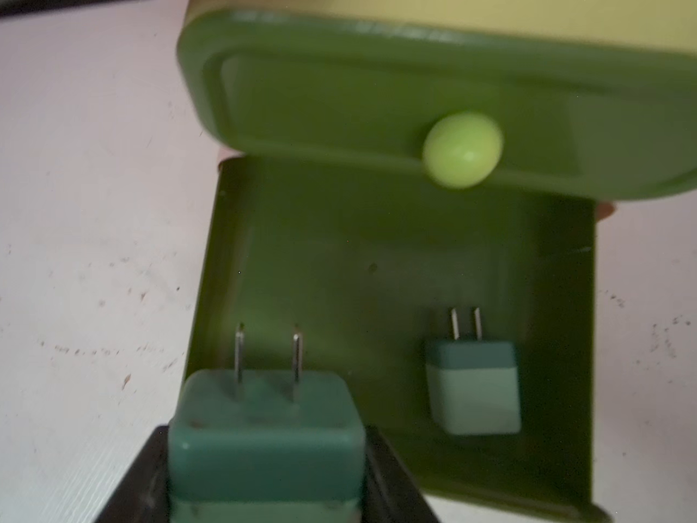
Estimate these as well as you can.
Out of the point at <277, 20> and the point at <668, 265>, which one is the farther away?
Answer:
The point at <668, 265>
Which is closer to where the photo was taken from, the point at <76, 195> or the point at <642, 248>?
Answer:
The point at <76, 195>
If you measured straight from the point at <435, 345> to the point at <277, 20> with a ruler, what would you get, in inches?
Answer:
About 7.0 in
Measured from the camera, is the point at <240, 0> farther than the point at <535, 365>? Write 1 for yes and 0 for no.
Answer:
0
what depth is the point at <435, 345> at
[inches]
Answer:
About 8.8 in
